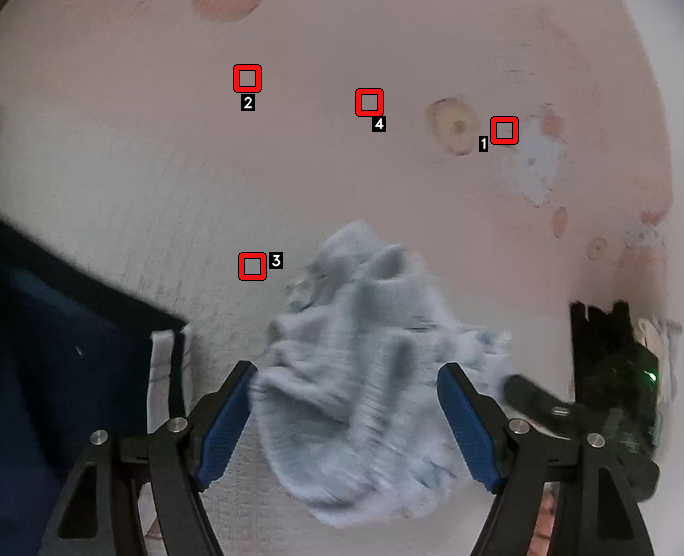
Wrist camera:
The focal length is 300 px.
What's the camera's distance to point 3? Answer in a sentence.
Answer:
The camera sees point 3 at a depth of 16.3 cm.
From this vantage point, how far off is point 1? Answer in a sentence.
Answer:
Seen from the camera, point 1 lies at a depth of 30.9 cm.
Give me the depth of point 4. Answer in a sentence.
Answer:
Point 4 appears at a camera distance of 24.3 cm.
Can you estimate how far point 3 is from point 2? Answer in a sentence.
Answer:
A string stretched from point 2 to point 3 would measure 15.6 cm.
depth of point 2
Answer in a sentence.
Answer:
The estimated depth of point 2 from the camera is 18.7 cm.
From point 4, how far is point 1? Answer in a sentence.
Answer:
Measured in 3D, the distance from point 4 to point 1 is 19.9 cm.
